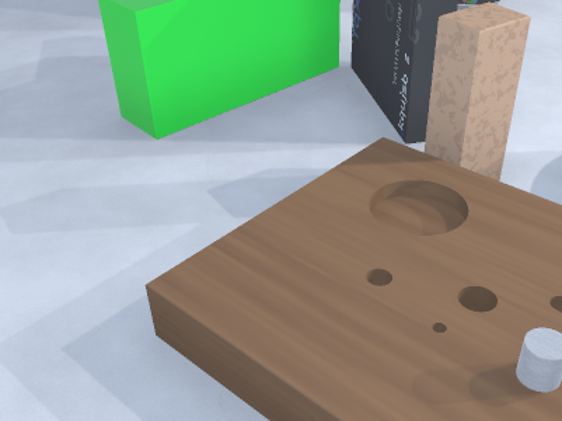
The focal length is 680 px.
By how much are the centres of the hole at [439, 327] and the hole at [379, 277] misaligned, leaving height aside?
3.2 centimeters
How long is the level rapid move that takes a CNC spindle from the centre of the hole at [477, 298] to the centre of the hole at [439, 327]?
2.1 centimeters
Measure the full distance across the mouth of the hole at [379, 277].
1.0 centimeters
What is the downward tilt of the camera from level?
35°
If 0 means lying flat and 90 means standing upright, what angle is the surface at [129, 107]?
90°
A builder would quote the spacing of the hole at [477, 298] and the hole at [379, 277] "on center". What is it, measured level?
3.5 centimeters
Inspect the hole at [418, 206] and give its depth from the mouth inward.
0.8 centimeters
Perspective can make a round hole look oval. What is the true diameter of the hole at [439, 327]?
0.5 centimeters
